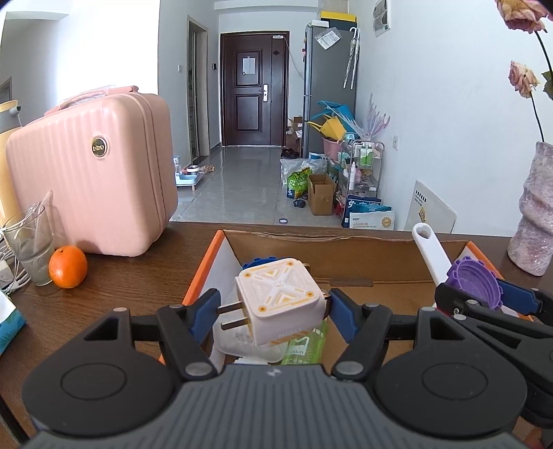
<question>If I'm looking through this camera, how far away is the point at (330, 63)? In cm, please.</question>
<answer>The point at (330, 63) sits about 229.5 centimetres away.</answer>
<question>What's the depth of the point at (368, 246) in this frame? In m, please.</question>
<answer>0.293 metres, roughly.</answer>
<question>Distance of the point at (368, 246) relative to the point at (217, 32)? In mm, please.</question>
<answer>Somewhere around 4776 millimetres.</answer>
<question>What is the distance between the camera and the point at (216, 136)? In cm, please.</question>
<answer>The point at (216, 136) sits about 423.0 centimetres away.</answer>
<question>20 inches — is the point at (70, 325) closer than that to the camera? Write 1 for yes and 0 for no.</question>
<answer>1</answer>
